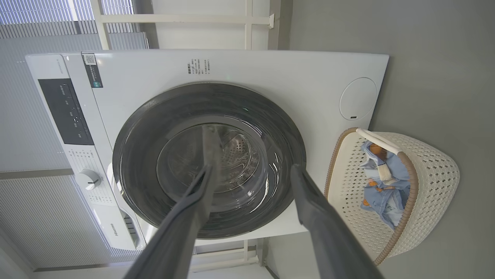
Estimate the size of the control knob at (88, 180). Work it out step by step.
Physical span ≈ 5.3 cm
Opposite edges: (82, 170), (94, 188)
Apparent span = √((94 − 82)² + (188 − 170)²) = 22 px
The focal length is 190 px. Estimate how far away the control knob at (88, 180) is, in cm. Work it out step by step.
Depth = focal length × physical span ÷ apparent span = 190 × 5.3 ÷ 22 = 45.8 cm
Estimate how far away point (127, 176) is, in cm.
43.6
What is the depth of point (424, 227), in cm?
32.4
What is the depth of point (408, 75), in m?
0.407
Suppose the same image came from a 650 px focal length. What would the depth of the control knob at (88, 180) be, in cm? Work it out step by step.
Depth = focal length × physical span ÷ apparent span = 650 × 5.3 ÷ 22 = 156.6 cm
